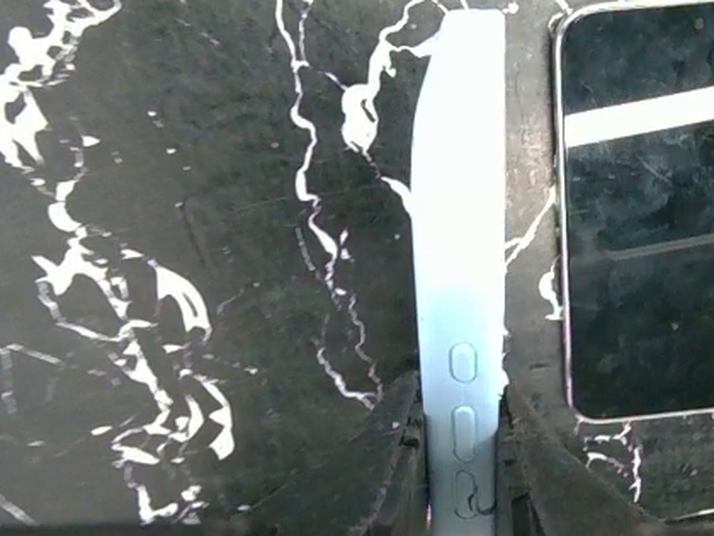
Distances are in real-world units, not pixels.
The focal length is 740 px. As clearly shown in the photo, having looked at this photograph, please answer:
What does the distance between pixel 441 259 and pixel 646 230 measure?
0.163m

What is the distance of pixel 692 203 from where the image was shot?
229 millimetres

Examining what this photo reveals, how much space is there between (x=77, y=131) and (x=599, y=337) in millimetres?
185

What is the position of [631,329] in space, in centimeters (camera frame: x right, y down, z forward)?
(9.7, 2.2, 24.9)

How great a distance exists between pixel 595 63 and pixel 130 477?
229 millimetres

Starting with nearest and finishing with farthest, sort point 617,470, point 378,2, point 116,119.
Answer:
point 378,2, point 116,119, point 617,470

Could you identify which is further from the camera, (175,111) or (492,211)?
(175,111)

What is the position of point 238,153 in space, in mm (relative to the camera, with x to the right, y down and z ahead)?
(-36, -36, 246)

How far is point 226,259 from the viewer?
0.851 ft

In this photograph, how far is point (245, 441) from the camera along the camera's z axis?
28.7cm

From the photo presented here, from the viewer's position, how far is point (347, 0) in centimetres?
22.5

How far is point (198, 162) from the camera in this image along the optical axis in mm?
248

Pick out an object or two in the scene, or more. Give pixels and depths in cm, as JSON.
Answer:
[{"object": "black phone", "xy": [667, 196], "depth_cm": 22.9}]

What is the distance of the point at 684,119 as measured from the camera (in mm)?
219

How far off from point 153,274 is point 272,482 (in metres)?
0.094

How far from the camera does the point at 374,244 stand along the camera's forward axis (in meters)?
0.253

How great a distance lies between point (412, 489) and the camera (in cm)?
9.3
